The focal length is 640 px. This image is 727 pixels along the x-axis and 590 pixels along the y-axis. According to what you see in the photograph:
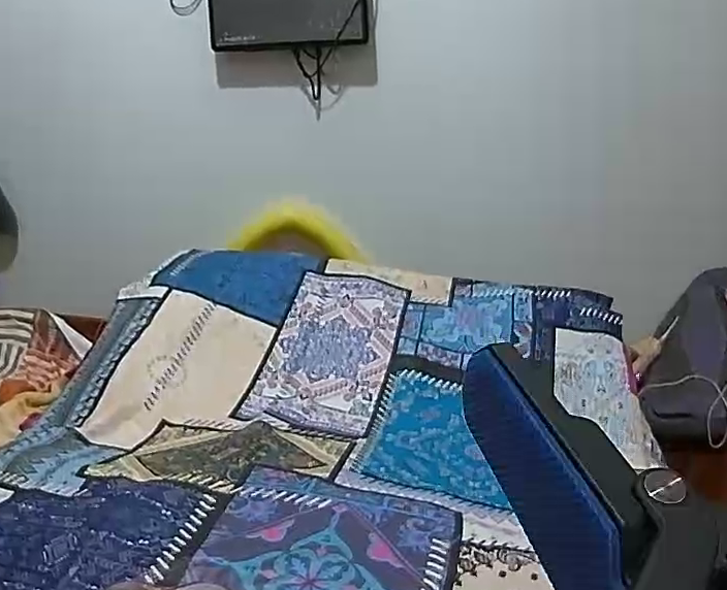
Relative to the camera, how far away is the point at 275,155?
5.333 ft

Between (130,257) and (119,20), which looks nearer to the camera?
(119,20)

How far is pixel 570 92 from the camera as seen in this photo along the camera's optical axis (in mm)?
1508

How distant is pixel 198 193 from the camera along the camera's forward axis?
5.506ft

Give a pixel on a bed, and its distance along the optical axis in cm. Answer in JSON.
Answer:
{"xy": [212, 313], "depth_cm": 90.1}

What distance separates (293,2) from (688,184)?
3.781 feet

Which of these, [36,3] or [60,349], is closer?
[60,349]

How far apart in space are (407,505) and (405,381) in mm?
301

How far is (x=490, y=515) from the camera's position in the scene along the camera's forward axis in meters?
0.585

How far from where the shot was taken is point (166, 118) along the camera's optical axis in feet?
5.268

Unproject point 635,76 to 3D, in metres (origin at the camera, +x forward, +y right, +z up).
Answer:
(1.479, 0.731, 0.507)

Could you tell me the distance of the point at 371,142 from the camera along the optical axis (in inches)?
62.82

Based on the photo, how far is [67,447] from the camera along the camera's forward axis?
0.645 meters

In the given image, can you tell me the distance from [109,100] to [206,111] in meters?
0.286

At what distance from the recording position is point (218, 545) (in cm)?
48.0

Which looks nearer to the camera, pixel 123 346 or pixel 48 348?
pixel 123 346

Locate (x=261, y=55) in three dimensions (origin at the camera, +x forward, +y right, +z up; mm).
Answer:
(1528, -247, 608)

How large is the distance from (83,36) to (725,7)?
1.788m
